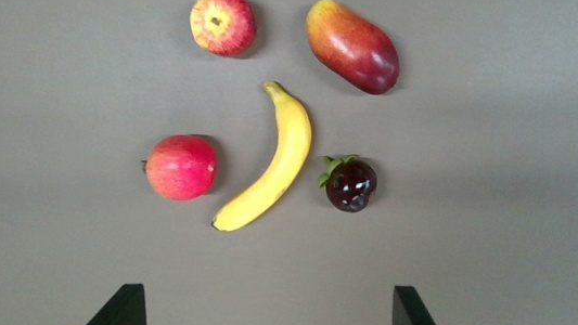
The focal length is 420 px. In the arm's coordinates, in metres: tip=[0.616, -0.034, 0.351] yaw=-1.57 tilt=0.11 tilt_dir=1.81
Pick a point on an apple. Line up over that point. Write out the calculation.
Apple: pixel (222, 23)
Going straight down, the gripper lands at: (318, 165)
Offset right in the image ≈ -0.094 m
Offset up in the image ≈ 0.161 m
Image right, in the arm's axes = (cos(yaw), sin(yaw)) = (cos(-1.57), sin(-1.57)) = (0.001, -1.000)
Image up, in the arm's axes = (-sin(yaw), cos(yaw)) = (1.000, 0.001)
Move = offset right × image right + offset up × image up = -0.094 × (0.001, -1.000) + 0.161 × (1.000, 0.001) = (0.161, 0.094) m
Target = tip + move = (0.616, -0.034) + (0.161, 0.094) = (0.777, 0.060) m
Distance to move = √(0.161² + 0.094²) = 0.186 m
Lined up already (within 0.02 m)? 0.186 ≥ 0.02, so no
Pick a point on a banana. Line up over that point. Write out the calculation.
Banana: pixel (274, 164)
Going straight down, the gripper lands at: (318, 165)
Offset right in the image ≈ -0.049 m
Offset up in the image ≈ 0.008 m
Image right, in the arm's axes = (cos(yaw), sin(yaw)) = (cos(-1.57), sin(-1.57)) = (0.001, -1.000)
Image up, in the arm's axes = (-sin(yaw), cos(yaw)) = (1.000, 0.001)
Move = offset right × image right + offset up × image up = -0.049 × (0.001, -1.000) + 0.008 × (1.000, 0.001) = (0.008, 0.049) m
Target = tip + move = (0.616, -0.034) + (0.008, 0.049) = (0.624, 0.015) m
Distance to move = √(0.008² + 0.049²) = 0.050 m
Lined up already (within 0.02 m)? 0.050 ≥ 0.02, so no
